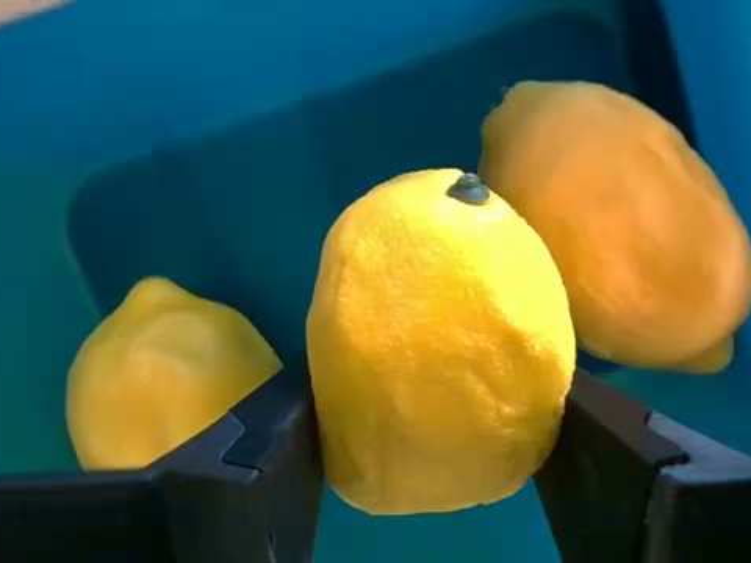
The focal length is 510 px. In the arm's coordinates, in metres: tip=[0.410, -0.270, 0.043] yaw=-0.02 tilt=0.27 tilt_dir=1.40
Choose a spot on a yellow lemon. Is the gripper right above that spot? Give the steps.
Yellow lemon: at (441, 337)
Spot straight below the gripper: (435, 369)
Error right in the image ≈ -0.004 m
Error up in the image ≈ 0.014 m
Image right, in the arm's axes = (cos(yaw), sin(yaw)) = (cos(-0.02), sin(-0.02)) = (1.000, -0.020)
Image up, in the arm's axes = (-sin(yaw), cos(yaw)) = (0.020, 1.000)
Move = error right × image right + error up × image up = -0.004 × (1.000, -0.020) + 0.014 × (0.020, 1.000) = (-0.004, 0.014) m
New position = tip + move = (0.410, -0.270) + (-0.004, 0.014) = (0.406, -0.256) m
Length of the move = √((-0.004)² + 0.014²) = 0.015 m
Lined up (within 0.02 m)? 0.015 < 0.02, so yes
